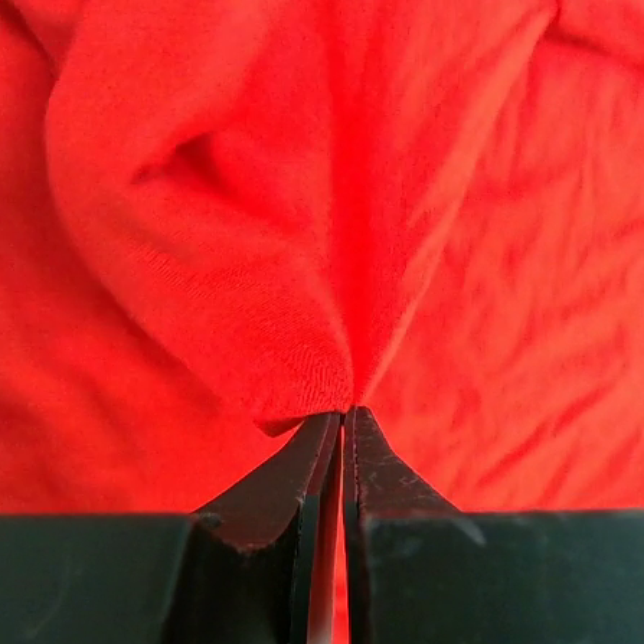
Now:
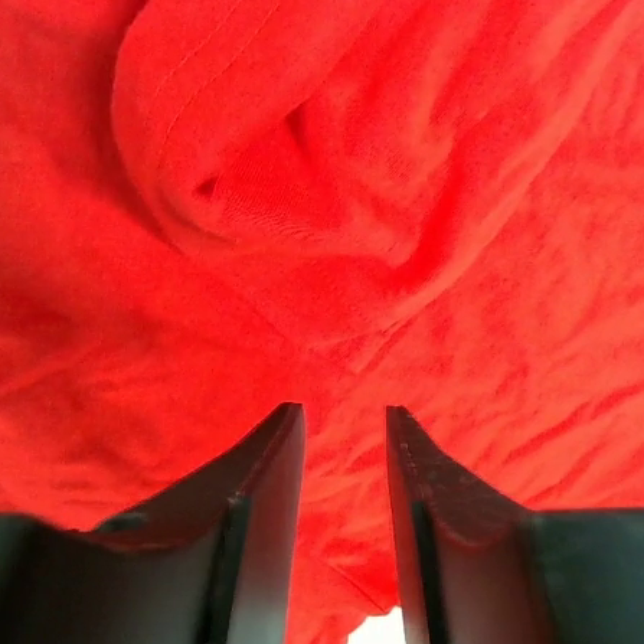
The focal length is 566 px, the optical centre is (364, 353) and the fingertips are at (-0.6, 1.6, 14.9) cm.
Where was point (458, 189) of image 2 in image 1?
[372, 244]
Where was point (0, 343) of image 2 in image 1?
out of view
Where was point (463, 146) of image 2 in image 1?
[368, 204]
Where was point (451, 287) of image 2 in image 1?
[386, 335]
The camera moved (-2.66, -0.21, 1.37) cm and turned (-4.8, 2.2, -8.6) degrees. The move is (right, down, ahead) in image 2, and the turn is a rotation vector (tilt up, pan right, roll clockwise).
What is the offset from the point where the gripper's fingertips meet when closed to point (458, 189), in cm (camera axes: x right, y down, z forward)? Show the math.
In image 1: (372, 244)
Lens distortion: small
Without the rotation = (372, 244) rotated by (4.8, -2.2, 8.6) degrees = (370, 195)
Parallax in x = 370 - 458 = -88 px
Pixels from centre = 370 - 364 = 6 px
Depth = (focal length · move right - pixels from centre · move ahead) / parallax = (566 · (-2.66) - 6 · 1.37) / (-88) = (-1505.56 - 8.22) / (-88) = -1513.78 / (-88) = 17.2 cm
Right of the camera = (x - centre x) · depth / focal length = (458 - 364) · 17.2 / 566 = 2.9 cm
Down from the camera = (y - centre y) · depth / focal length = (189 - 353) · 17.2 / 566 = -5.0 cm
From the fingertips = (right, down, depth) - fingertips = (2.9, -5.0, 17.2) - (-0.6, 1.6, 14.9) = (3.5, -6.6, 2.3) cm
Between the fingers? no
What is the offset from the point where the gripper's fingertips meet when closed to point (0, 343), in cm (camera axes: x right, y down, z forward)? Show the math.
In image 1: out of view, so can't triangulate
Estimated depth ≈ 14.4 cm
Right of the camera = (x - centre x) · depth / focal length = (0 - 364) · 14.4 / 566 = -9.3 cm
Down from the camera = (y - centre y) · depth / focal length = (343 - 353) · 14.4 / 566 = -0.3 cm
From the fingertips = (right, down, depth) - fingertips = (-9.3, -0.3, 14.4) - (-0.6, 1.6, 14.9) = (-8.7, -1.9, -0.5) cm
Between the fingers? no
